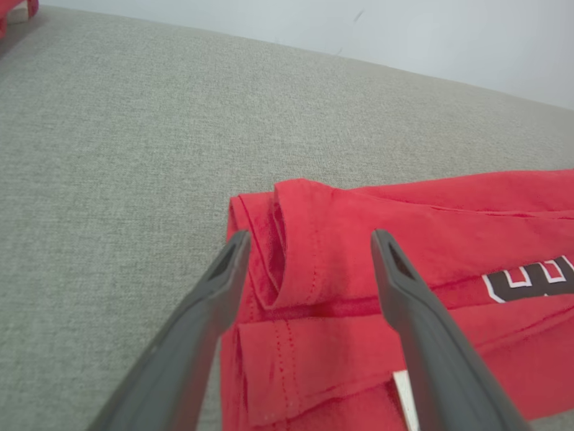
point-to-point distance the surface at (445, 225)–the surface at (326, 258): 0.08 meters
est. distance the surface at (545, 20) to the surface at (57, 228): 0.73 meters
the surface at (545, 20) distance from lens: 0.47 meters
the surface at (326, 258) z-depth: 0.12 meters
the surface at (445, 225) vs the surface at (324, 296) nearer camera: The surface at (324, 296)
the surface at (200, 372)–the surface at (58, 308) distance: 0.08 meters
estimated depth of the surface at (57, 228): 0.13 meters
farther one between the surface at (200, 372) and the surface at (58, 308): The surface at (58, 308)
